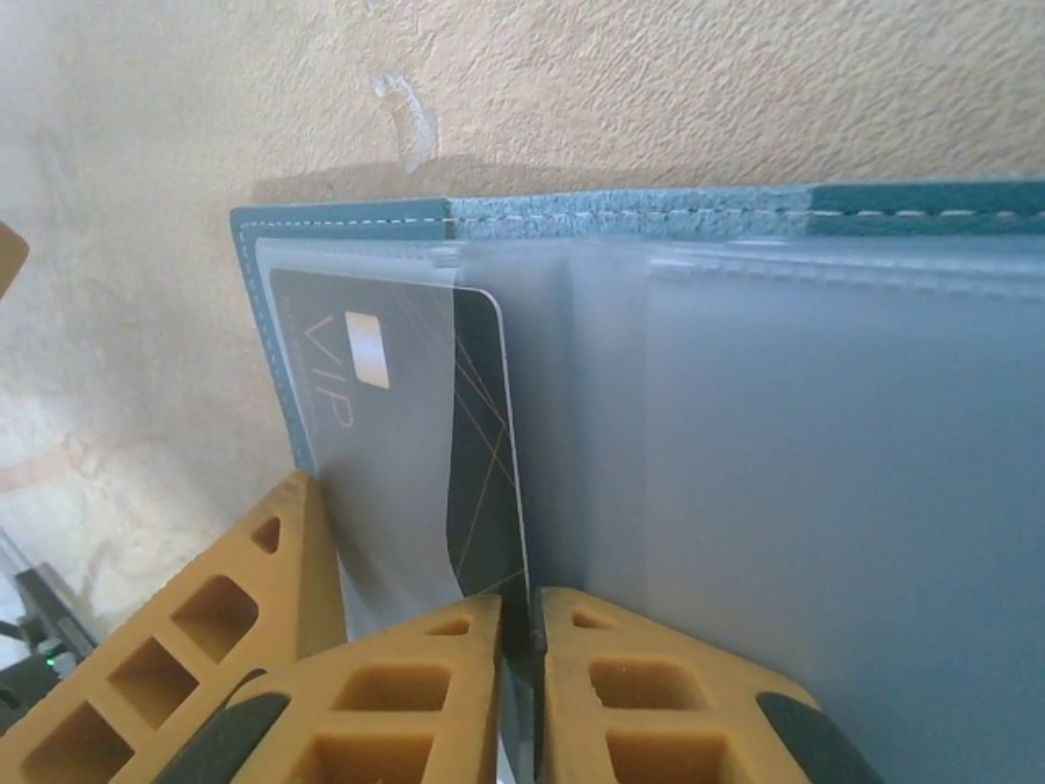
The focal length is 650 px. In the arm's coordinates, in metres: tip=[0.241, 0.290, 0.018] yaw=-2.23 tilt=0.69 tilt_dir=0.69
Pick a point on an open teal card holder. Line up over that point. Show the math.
Open teal card holder: at (343, 216)
Spot straight below the gripper: (523, 620)
Gap right in the image ≈ -0.039 m
Gap up in the image ≈ 0.056 m
Image right, in the arm's axes = (cos(yaw), sin(yaw)) = (cos(-2.23), sin(-2.23)) = (-0.612, -0.790)
Image up, in the arm's axes = (-sin(yaw), cos(yaw)) = (0.790, -0.612)
Move = gap right · image right + gap up · image up = -0.039 · (-0.612, -0.790) + 0.056 · (0.790, -0.612) = (0.068, -0.003) m
New position = tip + move = (0.241, 0.290) + (0.068, -0.003) = (0.309, 0.287) m
Length of the move = √(0.068² + (-0.003)²) = 0.068 m
Lined up to begin with (within 0.02 m)? 0.068 ≥ 0.02, so no
